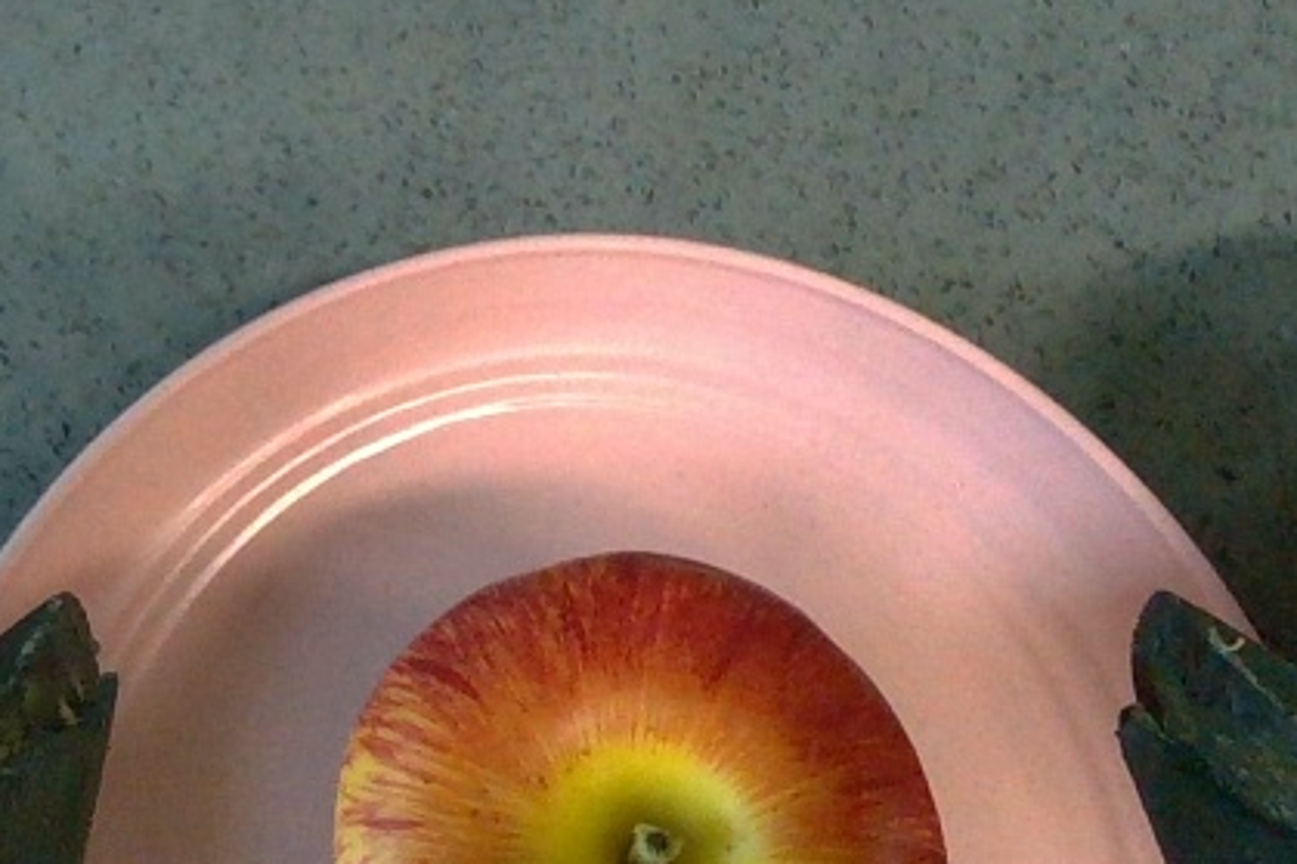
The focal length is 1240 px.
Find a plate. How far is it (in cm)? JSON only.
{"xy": [459, 419], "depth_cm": 21.3}
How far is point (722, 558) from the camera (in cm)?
20.4
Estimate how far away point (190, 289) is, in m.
0.244
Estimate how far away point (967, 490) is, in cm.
19.4
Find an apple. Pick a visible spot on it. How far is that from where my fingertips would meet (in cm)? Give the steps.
Where the fingertips would meet: pixel (590, 612), depth ≈ 10.2 cm
Apple: pixel (639, 846), depth ≈ 12.3 cm
Forward = object depth - fingertip depth = 12.3 - 10.2 = 2.1 cm
Right of the fingertips ≈ 0.7 cm
Down from the fingertips ≈ 2.8 cm
Distance = √(forward² + right² + down²) = √(2.1² + 0.7² + 2.8²) = 3.6 cm
